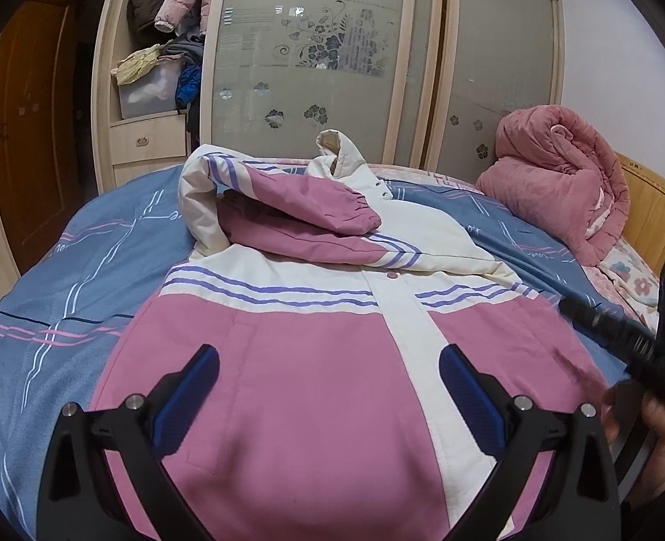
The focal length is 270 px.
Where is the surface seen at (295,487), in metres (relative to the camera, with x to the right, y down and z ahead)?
(-0.022, 0.133, 0.124)

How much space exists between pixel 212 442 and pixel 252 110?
1.092 metres

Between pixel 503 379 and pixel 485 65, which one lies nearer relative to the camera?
pixel 503 379

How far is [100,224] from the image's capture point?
0.407m

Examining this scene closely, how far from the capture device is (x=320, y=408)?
17.6 cm

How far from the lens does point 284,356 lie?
21.1 cm

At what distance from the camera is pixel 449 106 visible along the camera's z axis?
97.0 centimetres

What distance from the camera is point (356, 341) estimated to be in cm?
24.3

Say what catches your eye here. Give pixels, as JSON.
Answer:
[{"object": "brown door", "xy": [26, 131]}, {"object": "rolled pink quilt", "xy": [560, 183]}, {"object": "blue patterned sheet", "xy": [74, 275]}, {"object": "wooden headboard", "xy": [648, 210]}]

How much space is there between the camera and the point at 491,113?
99.2cm

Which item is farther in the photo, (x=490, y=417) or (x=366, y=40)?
(x=366, y=40)

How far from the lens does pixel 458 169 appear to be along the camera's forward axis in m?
1.156

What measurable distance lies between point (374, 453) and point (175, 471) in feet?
0.434

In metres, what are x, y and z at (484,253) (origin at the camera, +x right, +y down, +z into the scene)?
(0.249, -0.028, 0.392)

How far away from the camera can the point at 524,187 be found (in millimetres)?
748

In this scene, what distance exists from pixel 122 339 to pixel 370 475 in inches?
8.84

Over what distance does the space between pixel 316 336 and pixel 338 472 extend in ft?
0.412

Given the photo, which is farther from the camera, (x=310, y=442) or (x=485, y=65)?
(x=485, y=65)
